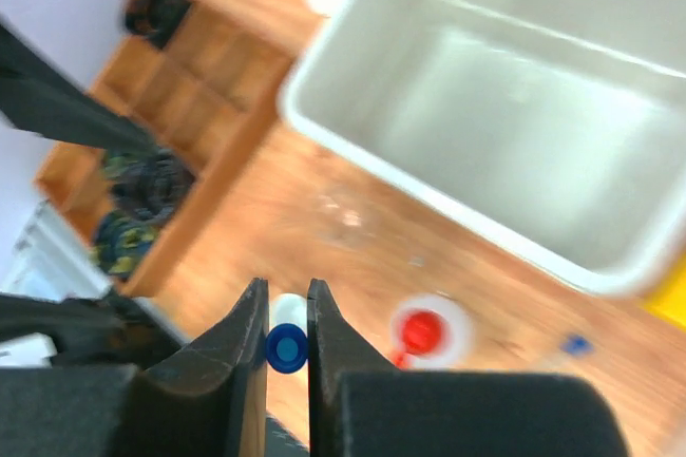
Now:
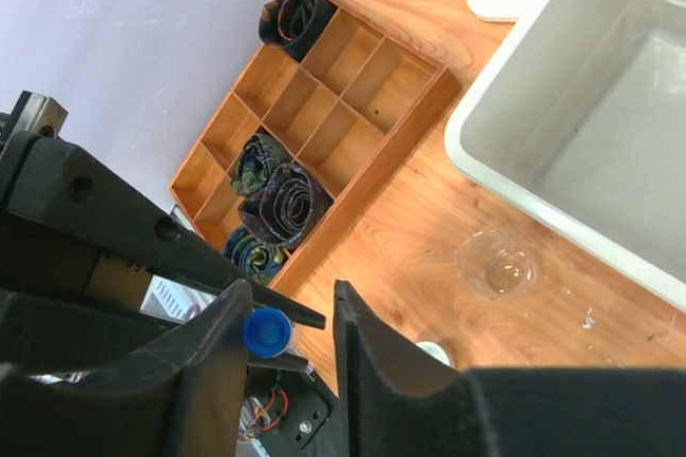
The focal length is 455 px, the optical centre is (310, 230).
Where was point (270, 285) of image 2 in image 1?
[142, 262]
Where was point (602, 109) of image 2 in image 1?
[416, 87]
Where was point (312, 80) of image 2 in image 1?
[176, 70]
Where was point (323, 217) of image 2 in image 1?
[191, 195]
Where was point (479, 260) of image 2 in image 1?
[332, 221]
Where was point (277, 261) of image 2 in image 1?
[148, 239]
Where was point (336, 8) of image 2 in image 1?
[191, 4]
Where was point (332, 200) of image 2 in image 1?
[198, 178]
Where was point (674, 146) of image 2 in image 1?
[467, 114]
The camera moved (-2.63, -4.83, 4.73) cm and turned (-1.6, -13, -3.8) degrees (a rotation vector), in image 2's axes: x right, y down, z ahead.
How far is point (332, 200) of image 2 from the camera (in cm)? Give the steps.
Same point in image 1: (198, 178)
Lens distortion: small
Corrected for the turn = (198, 178) rotated by (1.6, 13, 3.8) degrees = (307, 163)
Parallax in y = 163 - 200 = -37 px
Pixels from centre = 163 - 230 = -67 px
Depth = (focal length * move down - pixels from centre * move ahead) / parallax = (455 * (-4.83) - (-67) * 4.73) / (-37) = (-2197.65 - (-316.91)) / (-37) = -1880.74 / (-37) = 50.8 cm
